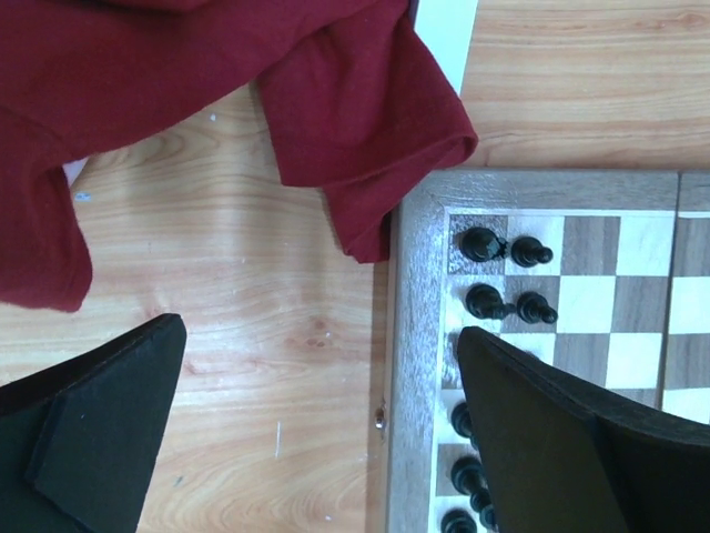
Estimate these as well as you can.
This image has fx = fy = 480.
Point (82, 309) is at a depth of 257 mm.
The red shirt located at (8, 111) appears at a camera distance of 97 mm.
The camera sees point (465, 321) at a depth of 253 mm.
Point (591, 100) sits 275 mm from the camera.
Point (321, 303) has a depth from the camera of 271 mm.
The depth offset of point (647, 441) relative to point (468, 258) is -182 mm.
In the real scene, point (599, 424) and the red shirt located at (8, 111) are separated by 128 mm, point to point.
